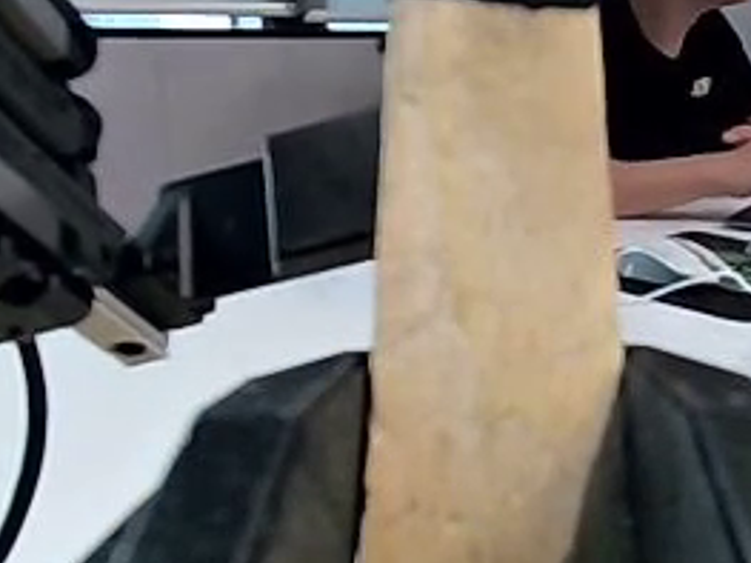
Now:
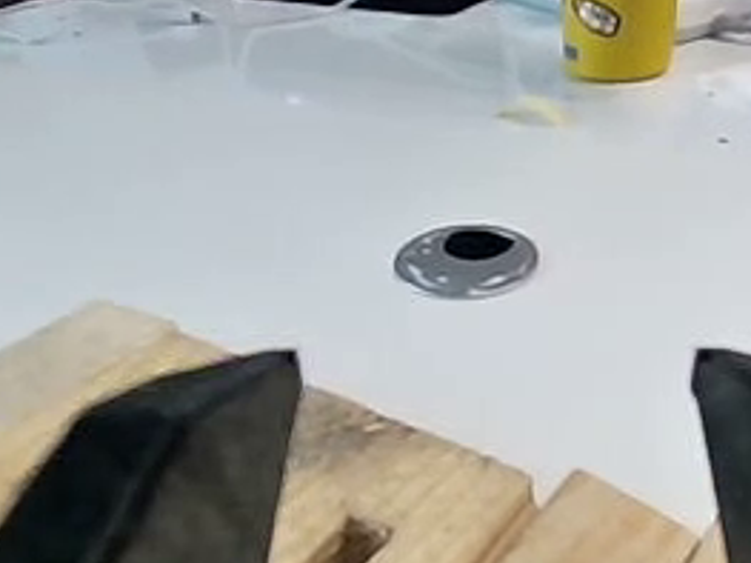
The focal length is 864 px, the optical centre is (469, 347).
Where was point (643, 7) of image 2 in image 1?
out of view
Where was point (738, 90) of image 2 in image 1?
out of view
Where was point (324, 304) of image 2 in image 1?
out of view
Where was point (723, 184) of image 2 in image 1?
out of view
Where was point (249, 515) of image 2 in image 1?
on the gripper
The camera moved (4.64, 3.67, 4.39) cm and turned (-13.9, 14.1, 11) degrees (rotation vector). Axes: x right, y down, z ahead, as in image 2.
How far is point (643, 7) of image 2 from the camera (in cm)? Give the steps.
Match in image 1: out of view, so can't triangulate
Estimated depth ≈ 50.6 cm
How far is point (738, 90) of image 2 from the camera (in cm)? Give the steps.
Match in image 1: out of view, so can't triangulate
Estimated depth ≈ 50.2 cm
